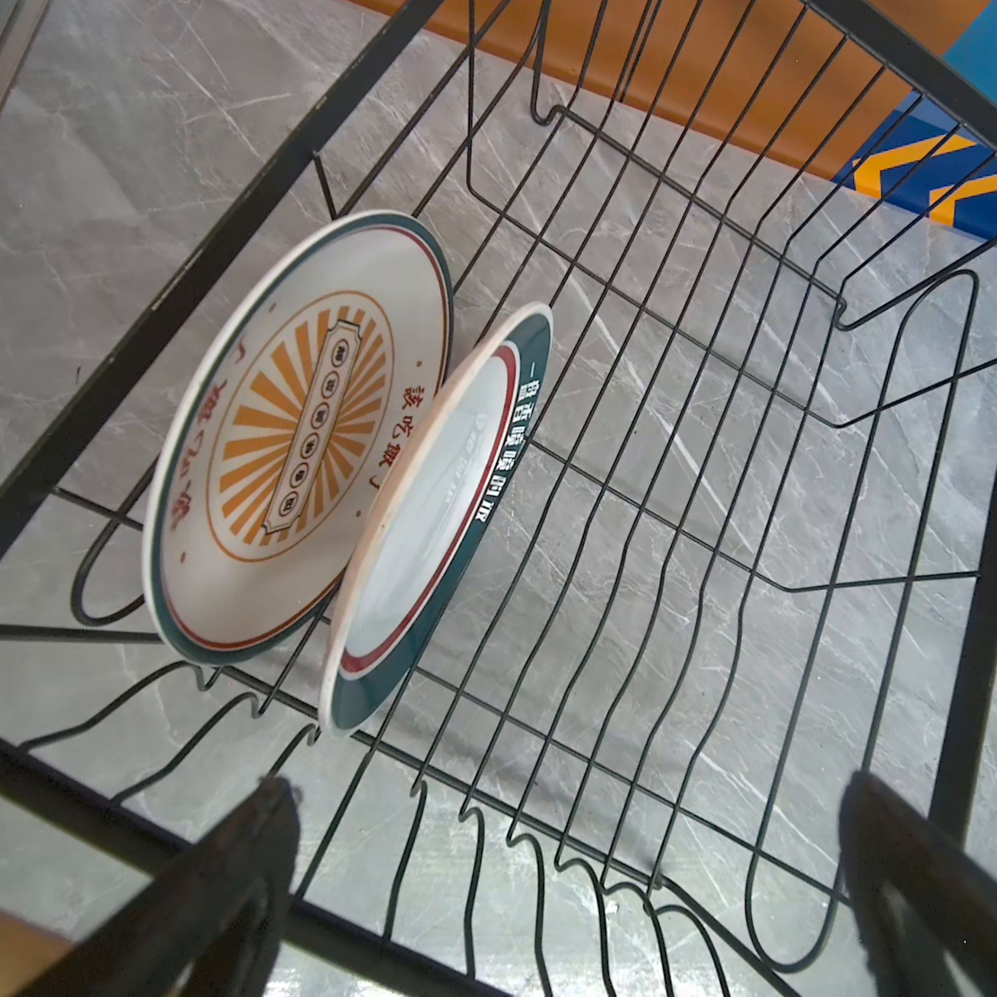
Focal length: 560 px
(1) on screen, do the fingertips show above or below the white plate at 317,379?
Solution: Below
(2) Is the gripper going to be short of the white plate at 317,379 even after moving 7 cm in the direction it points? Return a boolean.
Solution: True
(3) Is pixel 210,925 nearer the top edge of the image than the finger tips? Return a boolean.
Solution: False
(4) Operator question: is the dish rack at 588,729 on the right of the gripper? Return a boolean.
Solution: True
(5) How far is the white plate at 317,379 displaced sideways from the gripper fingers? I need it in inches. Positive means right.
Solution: -3.8
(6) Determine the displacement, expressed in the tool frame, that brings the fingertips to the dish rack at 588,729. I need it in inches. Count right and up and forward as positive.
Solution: 0.5, -6.7, 6.6
